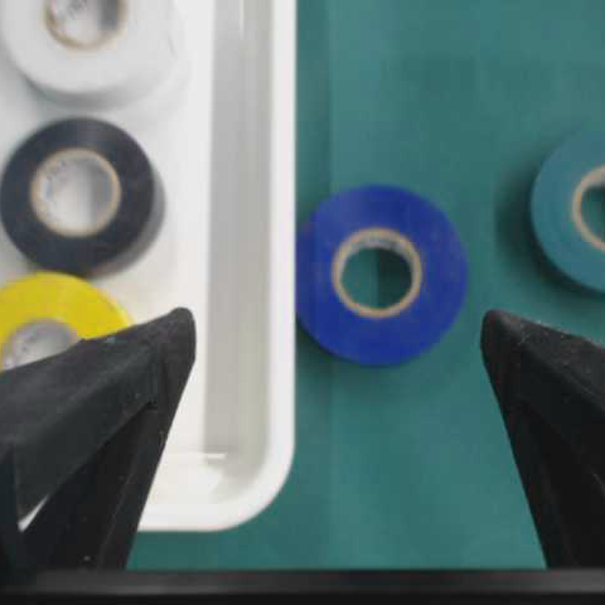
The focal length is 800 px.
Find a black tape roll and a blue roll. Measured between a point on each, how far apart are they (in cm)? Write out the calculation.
Black tape roll: pixel (71, 252), depth ≈ 33.2 cm
Blue roll: pixel (393, 219), depth ≈ 33.4 cm
Offset in the image plane ≈ 13.4 cm
Depth offset = 33.4 − 33.2 = 0.2 cm
Straight-line distance = √(offset in the image plane² + depth offset²) = √(13.4² + 0.2²) = 13.4 cm
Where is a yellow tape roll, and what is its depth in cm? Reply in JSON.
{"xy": [59, 301], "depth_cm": 32.8}
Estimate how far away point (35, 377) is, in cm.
11.5
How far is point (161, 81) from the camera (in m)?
0.364
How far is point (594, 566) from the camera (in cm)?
12.2
